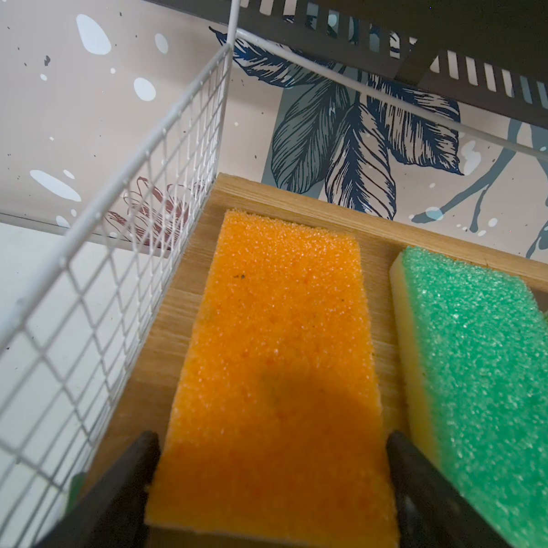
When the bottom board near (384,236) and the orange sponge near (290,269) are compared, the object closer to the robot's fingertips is the orange sponge.
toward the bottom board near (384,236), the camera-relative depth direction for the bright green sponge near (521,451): farther
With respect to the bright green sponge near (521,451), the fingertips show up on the left side of the frame.
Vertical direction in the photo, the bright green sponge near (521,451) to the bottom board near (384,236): up.
